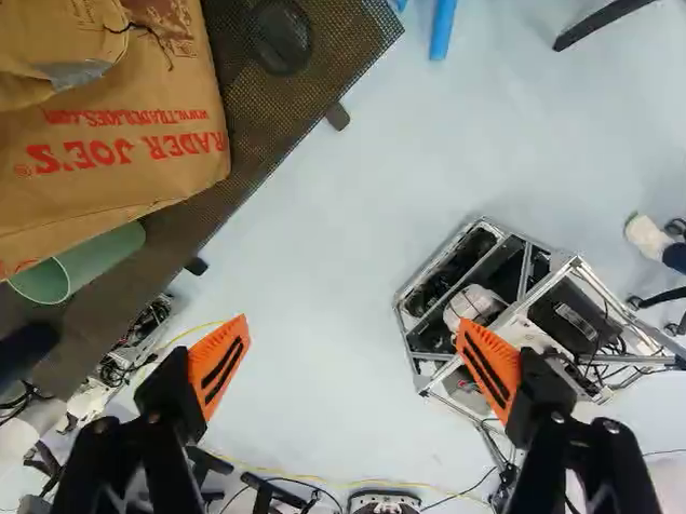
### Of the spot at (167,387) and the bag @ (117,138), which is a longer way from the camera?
The bag @ (117,138), by depth.

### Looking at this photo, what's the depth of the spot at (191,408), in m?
It's 0.115m away.

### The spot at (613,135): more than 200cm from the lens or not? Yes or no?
no

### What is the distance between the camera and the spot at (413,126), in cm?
It's about 98.1cm away.

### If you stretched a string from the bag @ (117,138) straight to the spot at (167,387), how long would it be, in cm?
Close to 27.5cm.

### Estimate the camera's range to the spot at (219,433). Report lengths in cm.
It's about 158.8cm away.

